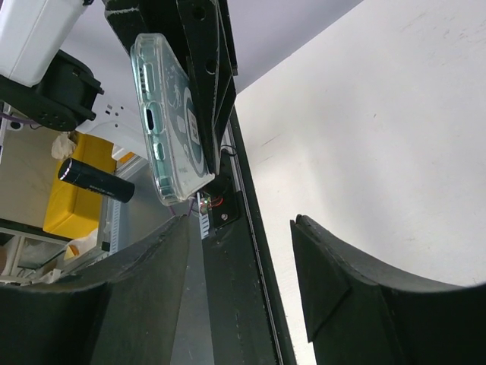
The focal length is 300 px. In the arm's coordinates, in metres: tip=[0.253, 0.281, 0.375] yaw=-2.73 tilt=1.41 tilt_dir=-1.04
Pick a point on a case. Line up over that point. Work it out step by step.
Case: at (168, 113)
Where the gripper would land: (398, 294)
Error right in the picture ≈ -0.003 m
Error up in the picture ≈ 0.035 m
Picture right, in the arm's axes = (cos(yaw), sin(yaw)) = (cos(-2.73), sin(-2.73)) = (-0.916, -0.400)
Picture up, in the arm's axes = (-sin(yaw), cos(yaw)) = (0.400, -0.916)
Move = error right × picture right + error up × picture up = -0.003 × (-0.916, -0.400) + 0.035 × (0.400, -0.916) = (0.017, -0.031) m
New position = tip + move = (0.253, 0.281) + (0.017, -0.031) = (0.270, 0.250) m
Distance to move = √(0.017² + (-0.031)²) = 0.035 m
Lined up to begin with (within 0.02 m)? 0.035 ≥ 0.02, so no
